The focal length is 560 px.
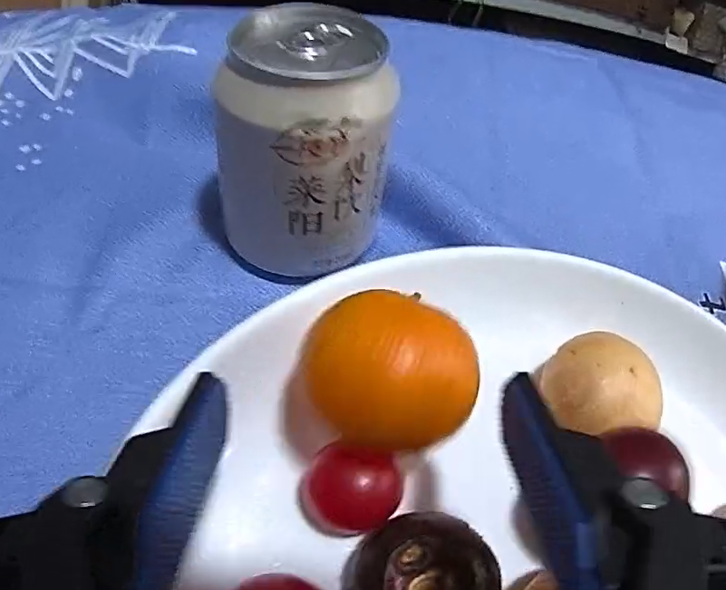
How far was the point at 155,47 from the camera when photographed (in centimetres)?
28.8

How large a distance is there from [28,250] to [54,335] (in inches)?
1.94

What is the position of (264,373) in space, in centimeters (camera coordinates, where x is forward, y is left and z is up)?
(15.8, 2.8, -2.3)

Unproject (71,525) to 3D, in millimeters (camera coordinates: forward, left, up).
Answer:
(69, 42, -35)

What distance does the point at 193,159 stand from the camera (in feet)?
0.819

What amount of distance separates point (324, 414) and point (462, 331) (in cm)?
4.2

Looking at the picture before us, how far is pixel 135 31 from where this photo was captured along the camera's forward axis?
0.981 ft

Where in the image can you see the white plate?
(689, 302)

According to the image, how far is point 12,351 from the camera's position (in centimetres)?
18.0

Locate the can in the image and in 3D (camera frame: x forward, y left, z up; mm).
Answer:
[306, 143], at (166, 17, 46)

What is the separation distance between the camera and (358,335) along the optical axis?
0.136 metres

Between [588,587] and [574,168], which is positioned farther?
[574,168]

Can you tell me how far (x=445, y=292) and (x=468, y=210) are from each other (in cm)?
7.3

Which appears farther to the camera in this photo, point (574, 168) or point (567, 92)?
point (567, 92)

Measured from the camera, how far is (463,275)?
186 mm

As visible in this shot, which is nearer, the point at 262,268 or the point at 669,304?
the point at 669,304

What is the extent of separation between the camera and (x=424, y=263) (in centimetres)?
18.2

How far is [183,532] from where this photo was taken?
0.291 ft

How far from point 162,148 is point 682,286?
264mm

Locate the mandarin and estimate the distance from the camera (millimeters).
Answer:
[389,369], 132 millimeters
